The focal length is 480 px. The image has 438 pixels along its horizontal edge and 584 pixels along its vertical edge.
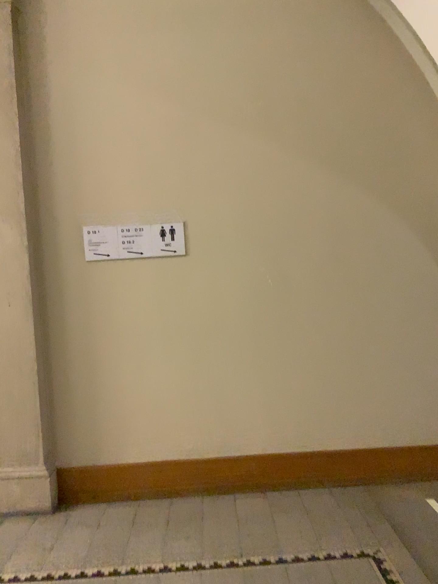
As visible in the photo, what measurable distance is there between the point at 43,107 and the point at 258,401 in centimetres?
229

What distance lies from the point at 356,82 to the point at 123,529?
2.98m

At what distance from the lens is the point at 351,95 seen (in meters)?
3.03

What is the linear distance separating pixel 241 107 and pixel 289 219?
0.76 metres

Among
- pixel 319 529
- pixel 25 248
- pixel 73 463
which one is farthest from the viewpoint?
pixel 73 463

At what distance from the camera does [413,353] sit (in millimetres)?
3090

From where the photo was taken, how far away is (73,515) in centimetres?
289

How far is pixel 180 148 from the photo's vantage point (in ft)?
9.94

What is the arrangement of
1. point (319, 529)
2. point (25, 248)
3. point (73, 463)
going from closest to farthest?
point (319, 529), point (25, 248), point (73, 463)

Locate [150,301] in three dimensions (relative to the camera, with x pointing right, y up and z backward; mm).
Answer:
(-427, -98, -3064)

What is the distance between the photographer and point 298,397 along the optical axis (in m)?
3.11

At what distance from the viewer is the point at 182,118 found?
302cm

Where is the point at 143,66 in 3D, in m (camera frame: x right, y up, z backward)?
(-0.46, 1.36, -3.01)

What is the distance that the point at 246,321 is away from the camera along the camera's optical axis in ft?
10.1

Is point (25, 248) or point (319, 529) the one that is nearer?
point (319, 529)

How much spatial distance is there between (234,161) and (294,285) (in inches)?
33.9

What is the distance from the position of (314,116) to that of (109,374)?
208 cm

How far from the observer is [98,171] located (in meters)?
3.03

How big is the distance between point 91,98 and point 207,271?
1296mm

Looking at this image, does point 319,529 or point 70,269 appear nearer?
point 319,529

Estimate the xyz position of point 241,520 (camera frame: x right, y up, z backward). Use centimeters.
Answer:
(13, -132, -273)

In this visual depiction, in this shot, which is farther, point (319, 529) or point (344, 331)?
point (344, 331)

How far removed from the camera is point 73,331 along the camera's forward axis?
3.07 m
